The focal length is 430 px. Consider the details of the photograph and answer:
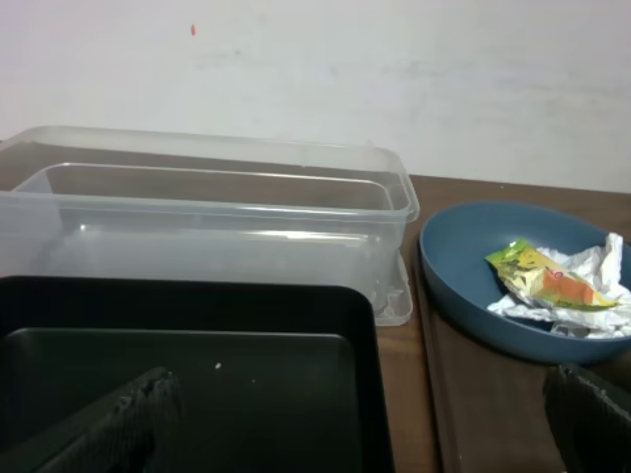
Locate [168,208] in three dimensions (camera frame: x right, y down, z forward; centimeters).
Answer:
(-9.4, -1.8, 28.8)

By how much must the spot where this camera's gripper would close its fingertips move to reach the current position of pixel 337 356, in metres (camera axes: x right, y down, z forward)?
(0.007, 0.054, 0.216)

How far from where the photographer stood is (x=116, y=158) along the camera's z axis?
40.5 cm

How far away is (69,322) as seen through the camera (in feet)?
1.077

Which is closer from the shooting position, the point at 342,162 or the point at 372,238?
the point at 372,238

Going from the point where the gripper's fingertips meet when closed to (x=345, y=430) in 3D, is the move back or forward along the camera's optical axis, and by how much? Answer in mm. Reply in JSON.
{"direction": "forward", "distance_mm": 167}

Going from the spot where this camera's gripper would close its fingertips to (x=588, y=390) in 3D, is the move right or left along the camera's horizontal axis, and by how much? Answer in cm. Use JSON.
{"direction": "right", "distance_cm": 4.1}

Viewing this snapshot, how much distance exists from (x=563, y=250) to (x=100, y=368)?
41.1 centimetres

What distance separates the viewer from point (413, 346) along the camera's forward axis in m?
0.323

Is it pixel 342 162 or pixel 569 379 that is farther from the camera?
pixel 342 162

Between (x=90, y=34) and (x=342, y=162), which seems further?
(x=90, y=34)

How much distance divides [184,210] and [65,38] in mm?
424

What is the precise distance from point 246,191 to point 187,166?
0.189ft

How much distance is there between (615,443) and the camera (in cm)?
6.3

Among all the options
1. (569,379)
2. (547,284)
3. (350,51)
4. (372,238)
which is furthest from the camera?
(350,51)

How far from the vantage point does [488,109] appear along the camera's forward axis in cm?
55.1

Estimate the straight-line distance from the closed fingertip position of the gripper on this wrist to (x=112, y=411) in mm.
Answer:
48

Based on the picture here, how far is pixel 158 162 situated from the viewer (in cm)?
40.9

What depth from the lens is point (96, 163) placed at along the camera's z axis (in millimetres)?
407

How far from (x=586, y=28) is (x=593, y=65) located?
4.7 cm

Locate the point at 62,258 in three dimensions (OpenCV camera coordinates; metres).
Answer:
(-0.180, 0.016, 0.324)

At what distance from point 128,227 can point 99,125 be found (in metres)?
0.387

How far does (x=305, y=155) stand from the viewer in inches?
15.65

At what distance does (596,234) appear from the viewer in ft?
1.261

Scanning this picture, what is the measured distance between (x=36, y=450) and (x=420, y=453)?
23.4 centimetres

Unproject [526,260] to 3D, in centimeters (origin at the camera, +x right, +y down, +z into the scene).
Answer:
(19.8, 2.3, 38.1)

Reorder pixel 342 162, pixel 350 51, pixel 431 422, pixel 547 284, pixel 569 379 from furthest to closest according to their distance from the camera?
1. pixel 350 51
2. pixel 342 162
3. pixel 547 284
4. pixel 431 422
5. pixel 569 379
